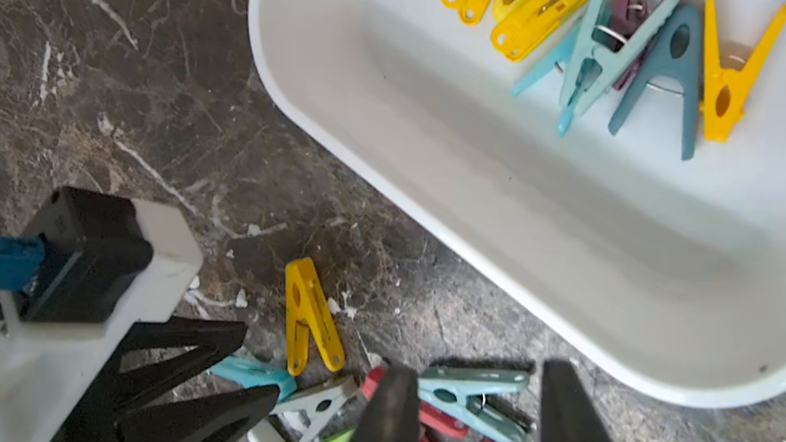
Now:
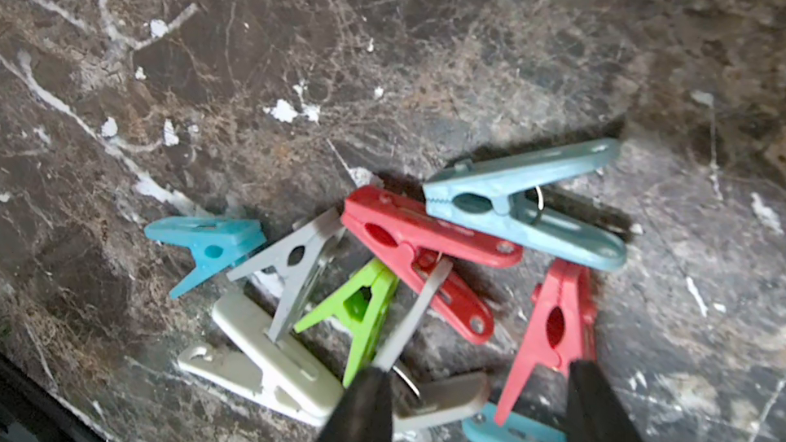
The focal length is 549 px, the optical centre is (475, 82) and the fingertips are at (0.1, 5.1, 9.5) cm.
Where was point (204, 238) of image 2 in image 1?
[253, 379]
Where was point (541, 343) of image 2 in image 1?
out of view
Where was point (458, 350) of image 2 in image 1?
out of view
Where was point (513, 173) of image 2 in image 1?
[471, 383]
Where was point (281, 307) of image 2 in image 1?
[302, 439]
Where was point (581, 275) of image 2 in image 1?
out of view
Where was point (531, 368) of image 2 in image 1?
out of view
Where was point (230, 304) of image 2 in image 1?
[262, 431]
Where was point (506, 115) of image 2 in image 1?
[471, 344]
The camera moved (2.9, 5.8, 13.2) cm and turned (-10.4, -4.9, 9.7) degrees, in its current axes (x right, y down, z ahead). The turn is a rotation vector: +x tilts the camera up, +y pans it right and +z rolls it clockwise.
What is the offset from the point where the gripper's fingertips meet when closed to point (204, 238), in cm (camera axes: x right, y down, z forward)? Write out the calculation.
Same point in image 1: (253, 379)
Lens distortion: small
Without the rotation = (253, 379) rotated by (10.4, 4.9, -9.7) degrees = (360, 280)
Parallax in x = 360 - 204 = 156 px
Pixels from centre = 360 - 475 = -115 px
Depth = (focal length × move right - pixels from centre × move ahead) / parallax = (549 × 2.9 - (-115) × 13.2) / 156 = (1592.1 - (-1518)) / 156 = 3110.1 / 156 = 19.9 cm
Right of the camera ≈ -9.9 cm
Down from the camera ≈ 5.3 cm
From the fingertips = (right, down, depth) - fingertips = (-9.9, 5.3, 19.9) - (0.1, 5.1, 9.5) = (-10.0, 0.2, 10.4) cm
Would closing now pinch that exact spot? no
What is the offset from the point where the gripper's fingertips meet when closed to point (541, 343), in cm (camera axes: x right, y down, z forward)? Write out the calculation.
Same point in image 1: out of view, so can't triangulate
Estimated depth ≈ 14.7 cm
Right of the camera ≈ 1.8 cm
Down from the camera ≈ 6.5 cm
From the fingertips = (right, down, depth) - fingertips = (1.8, 6.5, 14.7) - (0.1, 5.1, 9.5) = (1.7, 1.4, 5.2) cm
Would closing now pinch that exact spot? no
